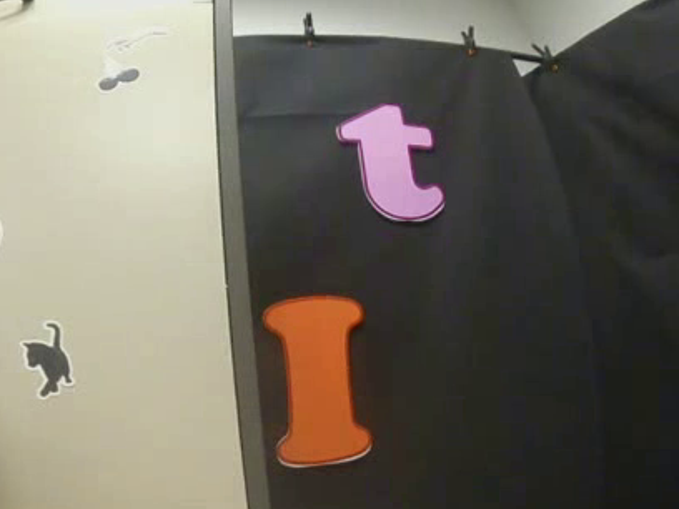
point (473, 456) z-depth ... 88.5cm
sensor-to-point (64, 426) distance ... 31.9cm
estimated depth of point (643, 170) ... 94.1cm
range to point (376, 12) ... 129.6cm
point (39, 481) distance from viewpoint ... 30.0cm
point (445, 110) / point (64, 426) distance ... 104.9cm
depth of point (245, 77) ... 107.5cm
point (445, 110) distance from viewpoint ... 113.6cm
